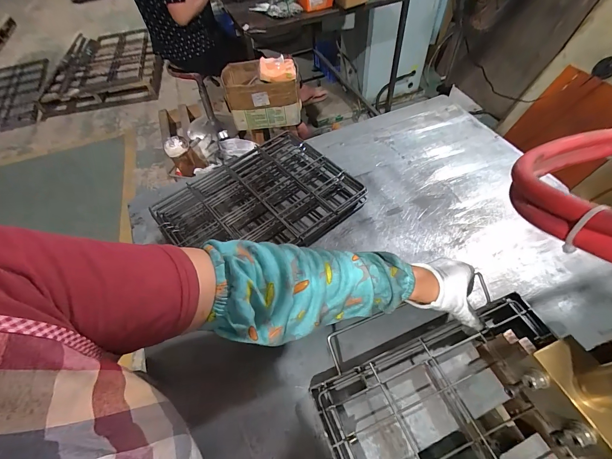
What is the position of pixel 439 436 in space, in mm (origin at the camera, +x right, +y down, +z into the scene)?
(160, 248, 357)

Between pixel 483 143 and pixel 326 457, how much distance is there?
2.176 ft

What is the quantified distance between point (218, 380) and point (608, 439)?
0.411 meters

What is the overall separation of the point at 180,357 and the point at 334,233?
30.9 cm

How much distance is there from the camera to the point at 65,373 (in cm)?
17.7

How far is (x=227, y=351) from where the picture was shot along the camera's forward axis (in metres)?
0.426

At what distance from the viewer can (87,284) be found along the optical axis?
0.660 ft

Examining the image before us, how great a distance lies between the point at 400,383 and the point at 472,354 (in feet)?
0.357

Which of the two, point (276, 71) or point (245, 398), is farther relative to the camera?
point (276, 71)

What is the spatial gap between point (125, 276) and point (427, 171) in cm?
57.2

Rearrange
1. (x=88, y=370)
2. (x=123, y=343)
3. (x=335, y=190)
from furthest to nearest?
(x=335, y=190), (x=123, y=343), (x=88, y=370)

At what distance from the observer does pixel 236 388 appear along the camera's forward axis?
398mm

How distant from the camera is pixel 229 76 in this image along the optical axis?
1183mm

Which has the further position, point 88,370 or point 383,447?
point 383,447

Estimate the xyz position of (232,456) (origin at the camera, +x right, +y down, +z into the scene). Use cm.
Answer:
(-8.8, 27.0, 35.5)

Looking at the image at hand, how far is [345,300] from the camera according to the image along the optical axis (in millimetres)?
347

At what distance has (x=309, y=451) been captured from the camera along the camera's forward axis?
1.161 feet

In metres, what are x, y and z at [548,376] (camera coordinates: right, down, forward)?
(0.244, 0.147, 0.299)

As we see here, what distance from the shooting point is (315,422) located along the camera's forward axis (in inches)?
14.45

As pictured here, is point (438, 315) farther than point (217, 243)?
Yes

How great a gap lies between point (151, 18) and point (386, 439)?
6.182ft

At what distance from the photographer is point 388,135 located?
688 mm

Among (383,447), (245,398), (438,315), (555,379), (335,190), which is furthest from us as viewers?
(335,190)
